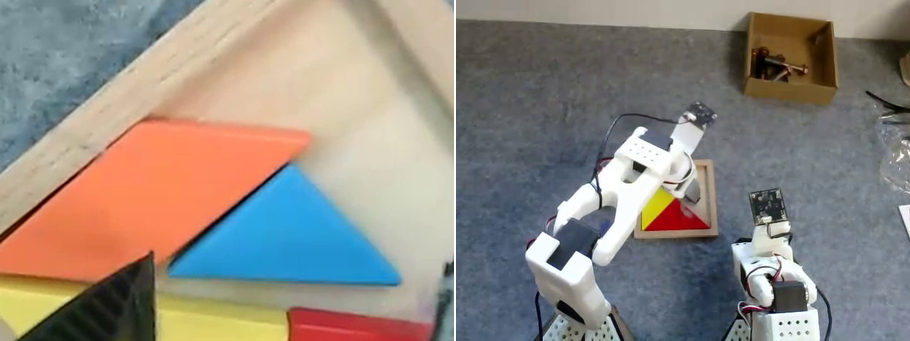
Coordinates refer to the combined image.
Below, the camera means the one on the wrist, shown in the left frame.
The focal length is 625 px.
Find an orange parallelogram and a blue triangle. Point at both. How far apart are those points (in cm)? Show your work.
Orange parallelogram: at (139, 198), depth ≈ 12.7 cm
Blue triangle: at (286, 239), depth ≈ 12.7 cm
Difference across the image ≈ 3.1 cm
Depth difference = 12.7 - 12.7 = 0.0 cm
Total distance = sqrt(difference across the image^2 + depth difference^2) = sqrt(3.1^2 + 0.0^2) = 3.1 cm
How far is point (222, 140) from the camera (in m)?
0.123
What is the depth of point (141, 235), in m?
0.129
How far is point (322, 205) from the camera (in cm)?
12.5
